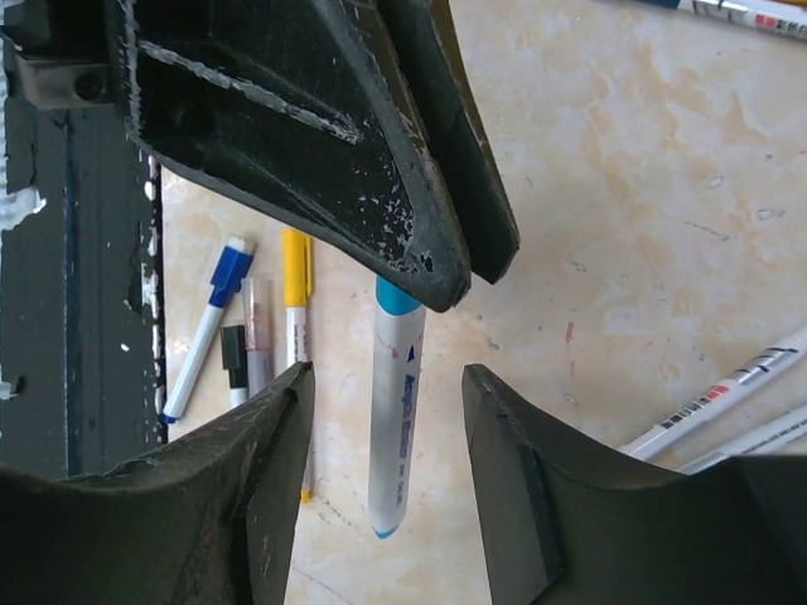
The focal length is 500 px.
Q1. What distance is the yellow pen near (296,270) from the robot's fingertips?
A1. 12.6 cm

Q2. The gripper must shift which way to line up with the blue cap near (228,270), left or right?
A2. left

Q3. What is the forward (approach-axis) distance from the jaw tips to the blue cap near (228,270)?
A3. 10.5 cm

